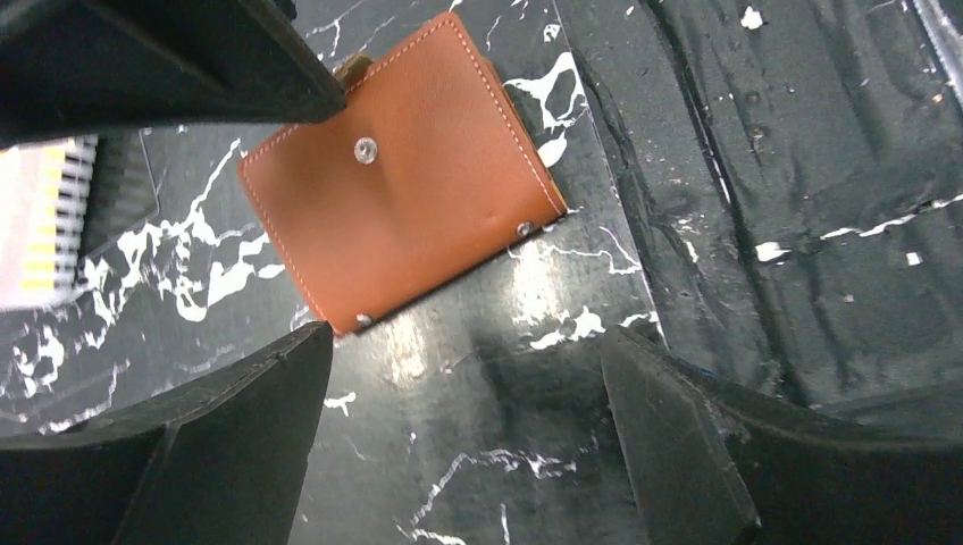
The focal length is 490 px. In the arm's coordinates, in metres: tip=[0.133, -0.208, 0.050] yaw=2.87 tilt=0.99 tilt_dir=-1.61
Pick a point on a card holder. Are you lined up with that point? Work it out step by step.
Card holder: pixel (399, 190)
Where the gripper would land if lowered straight down: (500, 331)
Gap right in the picture: about -0.032 m
Gap up in the picture: about 0.051 m
Picture right, in the arm's axes = (cos(yaw), sin(yaw)) = (cos(2.87), sin(2.87)) = (-0.963, 0.268)
Picture up, in the arm's axes = (-sin(yaw), cos(yaw)) = (-0.268, -0.963)
Move = gap right * picture right + gap up * picture up = -0.032 * (-0.963, 0.268) + 0.051 * (-0.268, -0.963) = (0.017, -0.058) m
Target = tip + move = (0.133, -0.208) + (0.017, -0.058) = (0.150, -0.266) m
Distance to move = sqrt(0.017^2 + (-0.058)^2) = 0.060 m
Lined up (within 0.02 m)? 0.060 >= 0.02, so no
